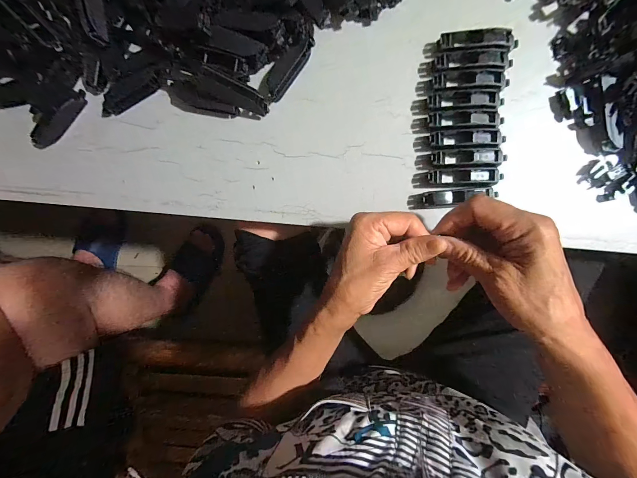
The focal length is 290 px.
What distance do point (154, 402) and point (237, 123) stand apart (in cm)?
73.7

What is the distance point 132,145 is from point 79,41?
0.363ft

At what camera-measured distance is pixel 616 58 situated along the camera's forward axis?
0.836 ft

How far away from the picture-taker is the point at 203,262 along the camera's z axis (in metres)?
0.888

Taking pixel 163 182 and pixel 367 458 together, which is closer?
pixel 367 458

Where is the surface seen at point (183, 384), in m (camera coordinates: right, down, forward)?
(-0.369, 0.397, 0.782)

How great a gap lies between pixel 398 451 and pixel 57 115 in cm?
46.8

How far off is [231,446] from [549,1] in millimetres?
522

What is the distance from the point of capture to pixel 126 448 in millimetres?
647

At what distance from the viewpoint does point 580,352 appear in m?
0.193

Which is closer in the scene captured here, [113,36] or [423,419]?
[423,419]

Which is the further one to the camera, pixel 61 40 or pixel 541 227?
pixel 61 40

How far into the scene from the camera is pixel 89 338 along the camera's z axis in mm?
467

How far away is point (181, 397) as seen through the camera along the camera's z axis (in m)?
0.775

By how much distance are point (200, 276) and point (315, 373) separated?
69.7 centimetres

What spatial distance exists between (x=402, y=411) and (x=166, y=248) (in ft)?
2.849

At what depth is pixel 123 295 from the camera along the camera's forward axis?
550mm

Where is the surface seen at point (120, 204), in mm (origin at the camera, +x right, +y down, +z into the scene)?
(-222, -38, 320)

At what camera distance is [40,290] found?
41.4 centimetres

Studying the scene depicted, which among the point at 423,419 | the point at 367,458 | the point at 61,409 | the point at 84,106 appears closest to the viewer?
the point at 367,458

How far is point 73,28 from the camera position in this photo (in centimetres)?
29.6

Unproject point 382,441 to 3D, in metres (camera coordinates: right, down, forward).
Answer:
(0.049, 0.155, 0.220)

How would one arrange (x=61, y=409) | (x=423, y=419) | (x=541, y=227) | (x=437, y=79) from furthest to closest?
(x=61, y=409)
(x=437, y=79)
(x=423, y=419)
(x=541, y=227)
